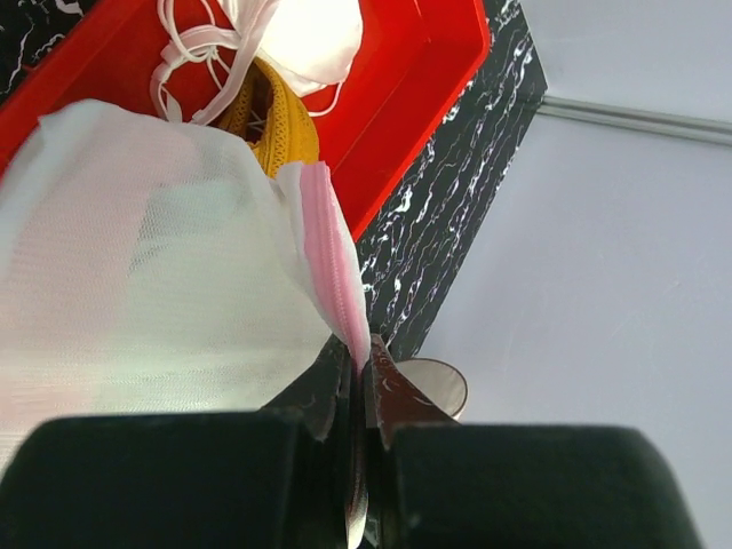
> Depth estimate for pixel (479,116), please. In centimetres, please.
about 71.2 centimetres
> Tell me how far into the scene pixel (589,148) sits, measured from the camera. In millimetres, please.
about 841 millimetres
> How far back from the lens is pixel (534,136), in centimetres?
about 90.1 centimetres
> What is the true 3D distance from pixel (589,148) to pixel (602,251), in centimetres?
about 20.5 centimetres
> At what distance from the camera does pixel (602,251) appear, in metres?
about 0.791 metres
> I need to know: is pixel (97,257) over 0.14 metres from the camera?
yes
